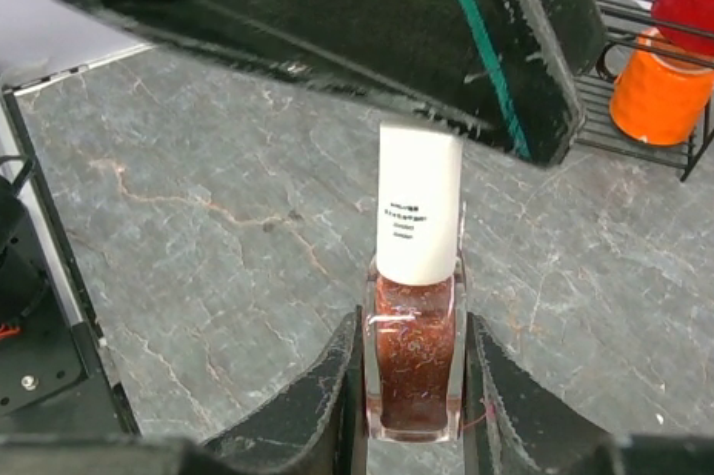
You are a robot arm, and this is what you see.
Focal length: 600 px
Filling the blank in 'the white cap seen at x=419, y=205 is to the ___ of the orange cup', which word makes it true, left or right?
left
Say someone nudges the orange cup straight away from the middle of the picture. Would it slide left or right?
right
If the image is read out row by row starting from the top, is the orange cup reached before the white cap seen at x=419, y=205?
yes
If a fog effect that thickens with distance were added to this image, which of the white cap seen at x=419, y=205 or the orange cup would look more washed out?
the orange cup
Would the orange cup need a longer hook than the white cap seen at x=419, y=205 to pull it in to the camera?
yes
